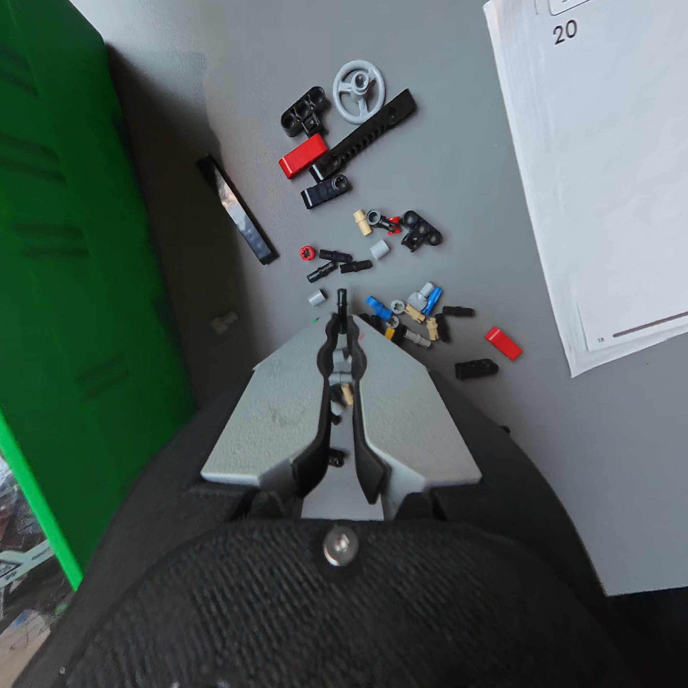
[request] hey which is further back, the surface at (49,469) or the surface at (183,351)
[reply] The surface at (183,351)
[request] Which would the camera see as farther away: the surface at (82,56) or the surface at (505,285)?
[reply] The surface at (505,285)
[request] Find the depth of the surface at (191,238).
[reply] About 152mm
